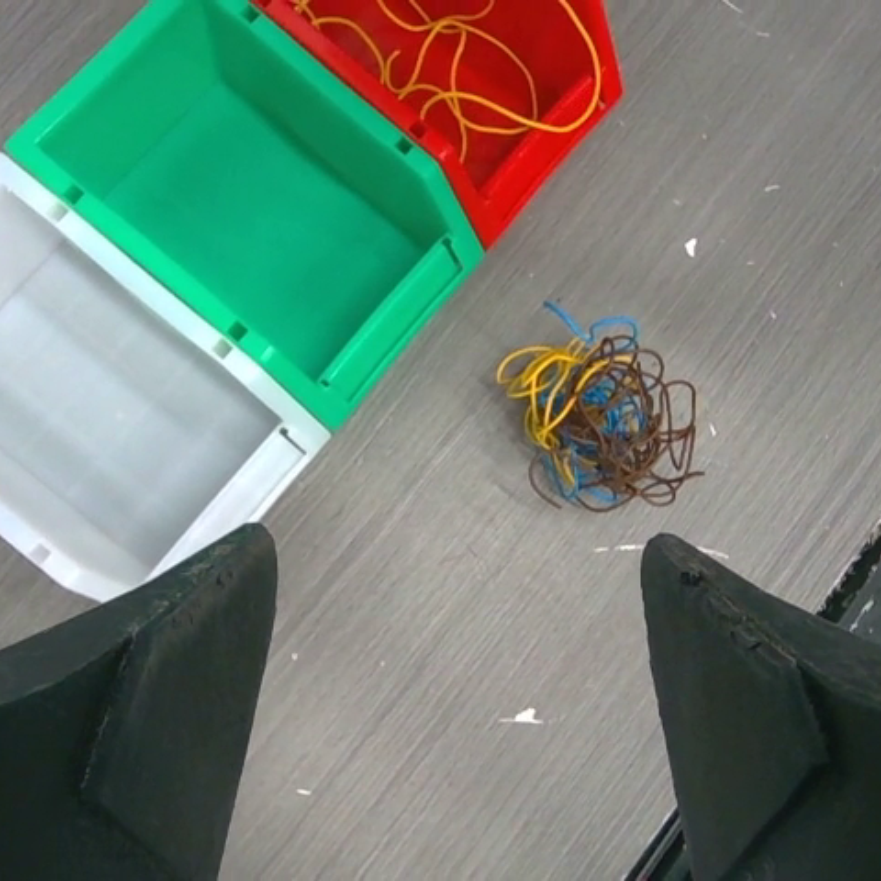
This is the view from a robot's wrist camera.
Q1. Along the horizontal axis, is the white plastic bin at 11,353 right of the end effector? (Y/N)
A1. N

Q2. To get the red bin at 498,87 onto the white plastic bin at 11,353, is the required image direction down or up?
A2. down

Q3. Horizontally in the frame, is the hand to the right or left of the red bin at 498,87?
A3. left

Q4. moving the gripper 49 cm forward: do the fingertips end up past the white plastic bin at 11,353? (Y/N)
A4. Y

